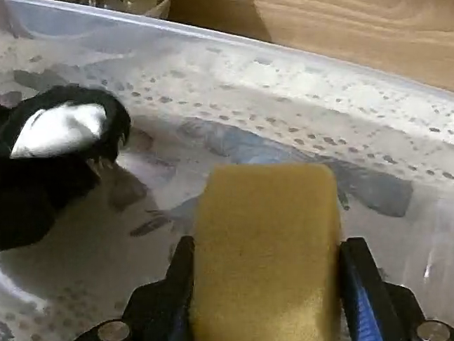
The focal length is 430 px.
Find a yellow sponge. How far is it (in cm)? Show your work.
Pixel: (267, 223)
Endpoints: (195, 273), (336, 274)
Span in pixels = √((336 − 195)² + (274 − 273)²) = 141 px
True span ≈ 3.5 cm
Distance from the camera = focal length × true span / span in pixels = 430 × 3.5 / 141 = 10.7 cm
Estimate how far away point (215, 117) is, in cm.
23.3
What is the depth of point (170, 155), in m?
0.219
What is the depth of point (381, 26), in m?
0.280
